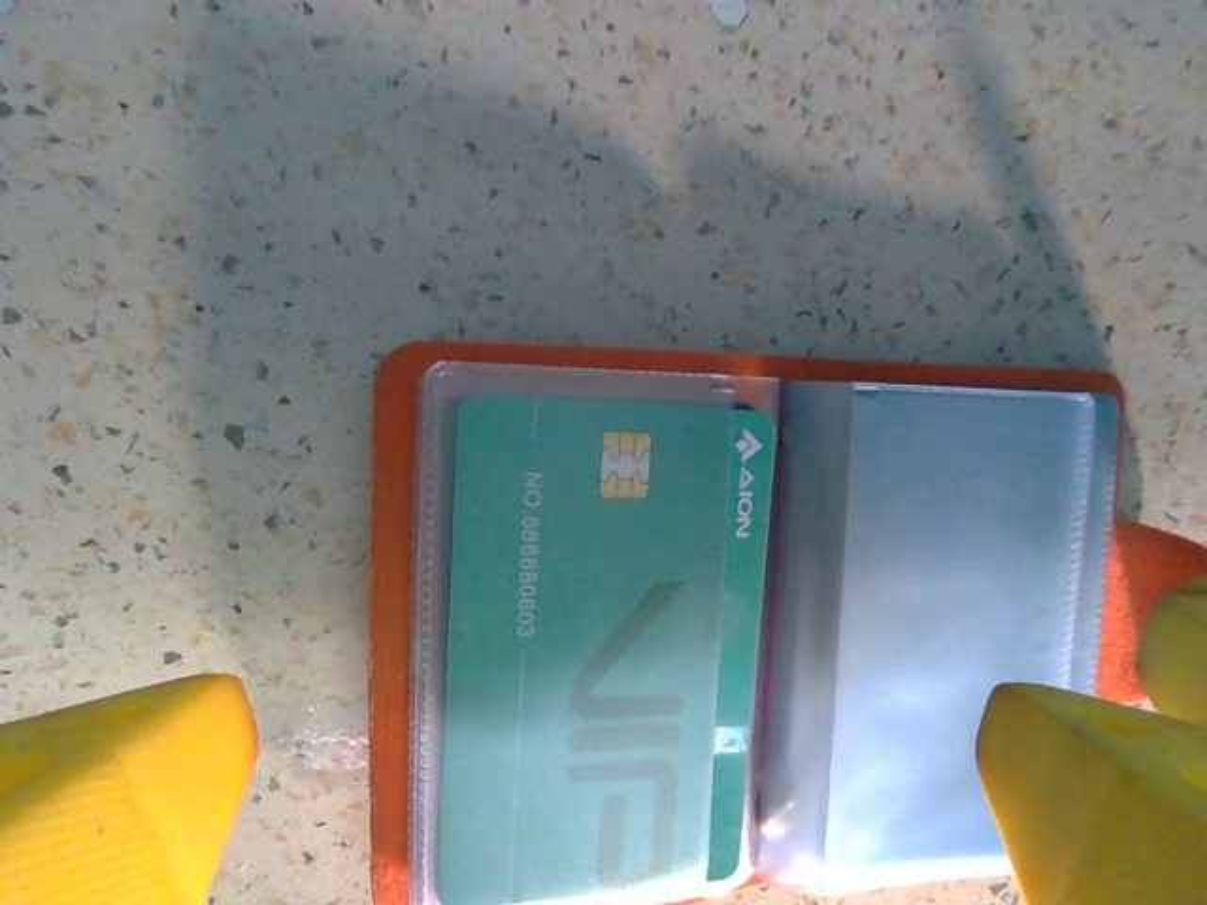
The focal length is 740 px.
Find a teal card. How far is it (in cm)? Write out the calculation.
Pixel: (610, 519)
Endpoints: (448, 648), (757, 664)
Apparent size = √((757 - 448)² + (664 - 648)²) = 309 px
Physical size ≈ 5.3 cm
Distance = focal length × physical size / apparent size = 740 × 5.3 / 309 = 12.7 cm
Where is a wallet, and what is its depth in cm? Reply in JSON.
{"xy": [706, 602], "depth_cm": 12.5}
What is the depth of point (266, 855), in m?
0.13
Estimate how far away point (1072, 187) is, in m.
0.15
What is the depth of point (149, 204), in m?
0.12
